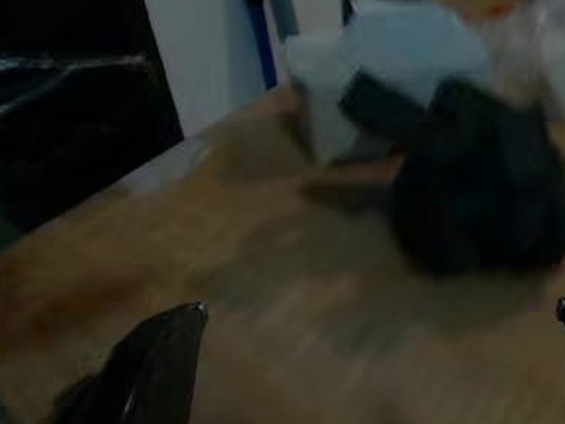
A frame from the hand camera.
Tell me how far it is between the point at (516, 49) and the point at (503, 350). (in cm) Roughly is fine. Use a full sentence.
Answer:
Taking depth into account, the point at (516, 49) and the point at (503, 350) are 23 cm apart.
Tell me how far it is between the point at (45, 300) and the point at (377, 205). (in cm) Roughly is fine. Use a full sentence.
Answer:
Taking depth into account, the point at (45, 300) and the point at (377, 205) are 17 cm apart.
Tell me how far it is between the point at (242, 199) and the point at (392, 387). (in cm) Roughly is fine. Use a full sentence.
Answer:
Taking depth into account, the point at (242, 199) and the point at (392, 387) are 15 cm apart.
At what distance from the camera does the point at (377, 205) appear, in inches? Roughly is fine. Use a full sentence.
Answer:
In this image, the depth of the point at (377, 205) is roughly 13 in.
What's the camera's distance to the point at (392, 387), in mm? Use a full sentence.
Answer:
The point at (392, 387) lies at roughly 232 mm from the camera.
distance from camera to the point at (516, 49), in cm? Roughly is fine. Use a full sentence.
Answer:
Relative to the camera, the point at (516, 49) sits at a depth of 38 cm.
